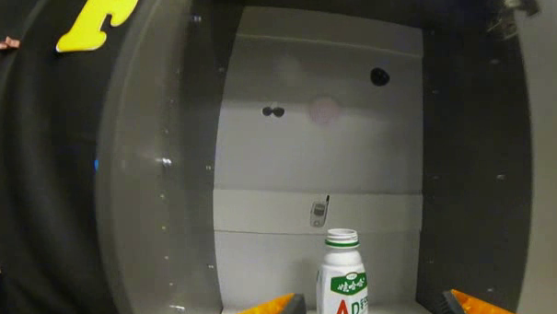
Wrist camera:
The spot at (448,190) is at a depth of 38 centimeters.
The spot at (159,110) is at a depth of 25 centimeters.
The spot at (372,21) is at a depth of 50 centimeters.
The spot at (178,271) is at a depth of 29 centimeters.
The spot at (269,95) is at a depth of 49 centimeters.
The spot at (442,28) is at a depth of 41 centimeters.
